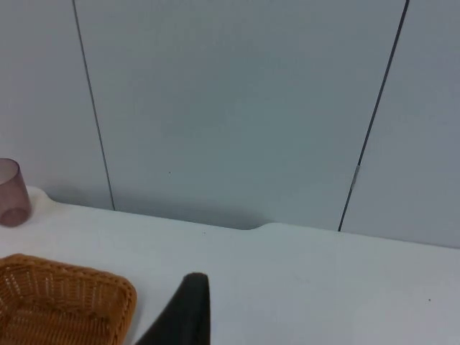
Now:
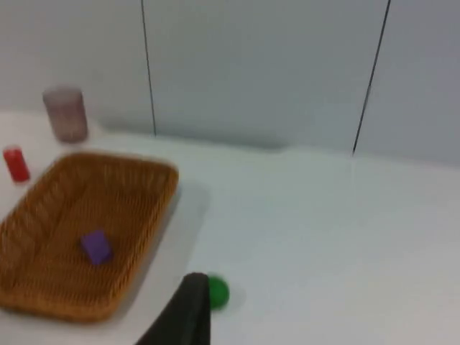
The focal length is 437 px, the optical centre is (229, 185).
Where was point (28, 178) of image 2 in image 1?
out of view
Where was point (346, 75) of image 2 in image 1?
[329, 159]
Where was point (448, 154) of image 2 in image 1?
[444, 238]
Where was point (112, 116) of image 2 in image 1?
[62, 186]
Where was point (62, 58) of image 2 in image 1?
out of view
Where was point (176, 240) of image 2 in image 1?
out of view
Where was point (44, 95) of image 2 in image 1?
out of view
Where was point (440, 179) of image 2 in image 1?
[435, 270]
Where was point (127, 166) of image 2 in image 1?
[71, 280]
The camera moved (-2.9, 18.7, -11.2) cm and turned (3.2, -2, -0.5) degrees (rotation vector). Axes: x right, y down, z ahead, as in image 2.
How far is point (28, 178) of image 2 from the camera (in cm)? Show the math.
Same point in image 1: out of view, so can't triangulate
Estimated depth ≈ 74.7 cm
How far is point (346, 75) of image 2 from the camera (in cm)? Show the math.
Same point in image 1: (329, 159)
Lens distortion: small
Corrected for the turn = (329, 159) rotated by (-3.2, 2, 0.5) degrees = (345, 184)
Disparity in y = 184 - 75 = 109 px
Pixels from centre = 184 - 185 = -1 px
Depth = (focal length × move down - pixels from centre × move ahead) / disparity = (437 × 18.7 - (-1) × (-11.2)) / 109 = (8171.9 - 11.2) / 109 = 8160.7 / 109 = 74.9 cm
